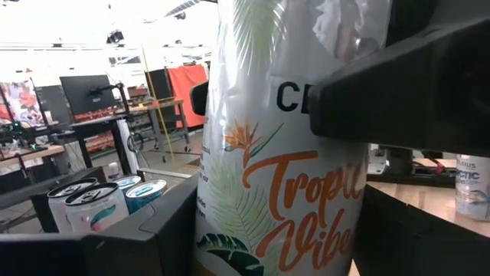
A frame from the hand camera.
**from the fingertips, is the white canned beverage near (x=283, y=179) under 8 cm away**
Yep

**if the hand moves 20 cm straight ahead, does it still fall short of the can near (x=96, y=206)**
Nope

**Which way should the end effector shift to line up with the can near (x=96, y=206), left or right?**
Should be left.

